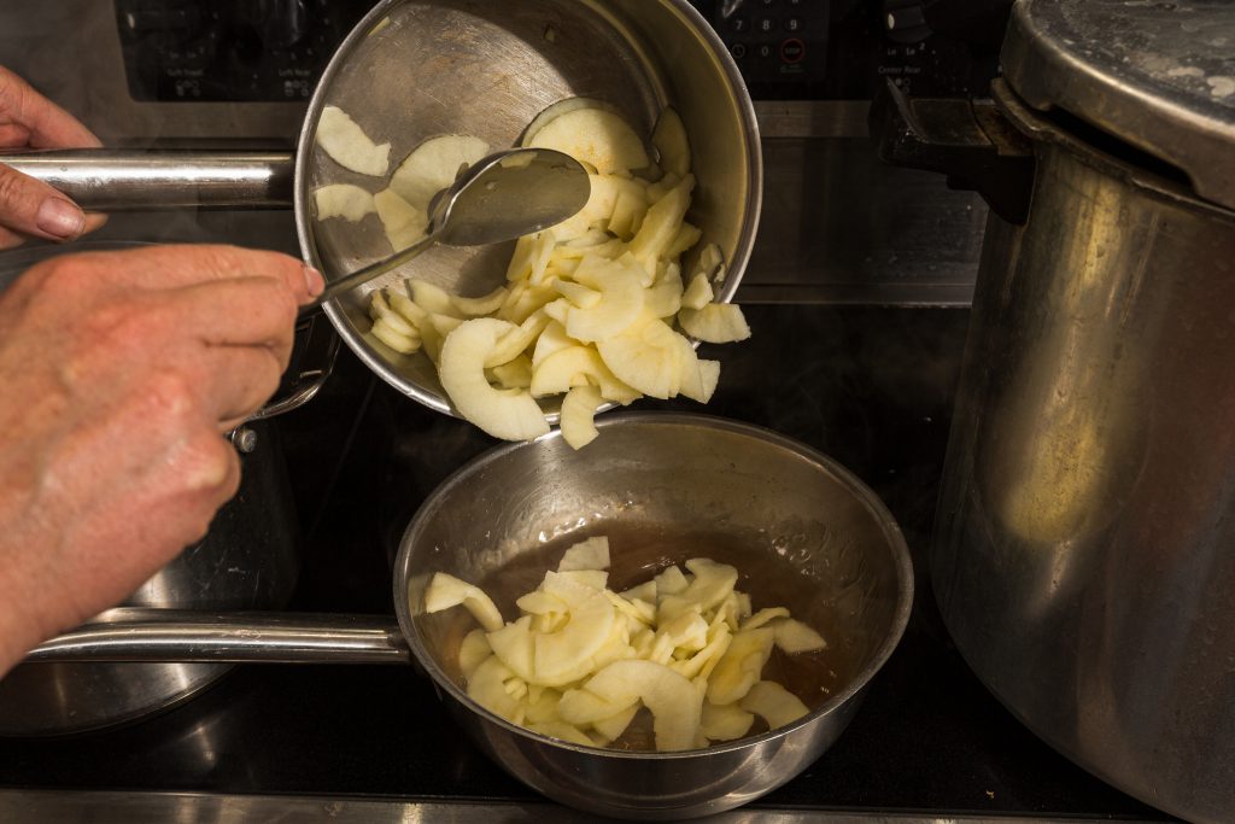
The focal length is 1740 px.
Q: I'd like the distance from the camera to the peeled apple slice seen at (478, 389). Report lengths in inches.
A: About 27.6 in
Q: In the real world, how wide is the pot handle seen at (229, 638)? Report lengths in inches.
A: About 0.7 in
